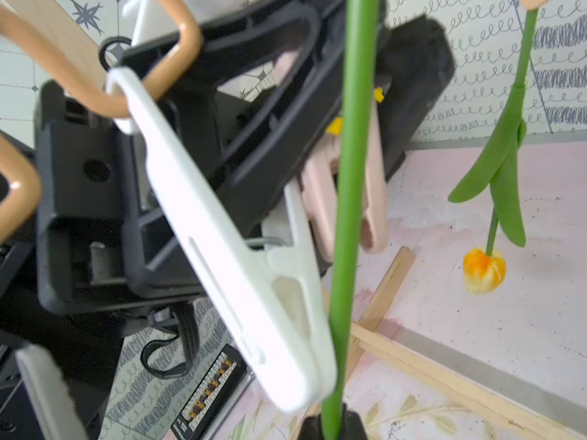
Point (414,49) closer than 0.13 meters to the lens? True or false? True.
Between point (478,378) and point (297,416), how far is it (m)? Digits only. 0.228
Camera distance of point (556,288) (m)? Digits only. 0.342
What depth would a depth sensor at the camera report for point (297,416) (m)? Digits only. 0.451
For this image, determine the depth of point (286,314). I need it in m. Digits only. 0.069
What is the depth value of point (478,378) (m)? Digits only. 0.338
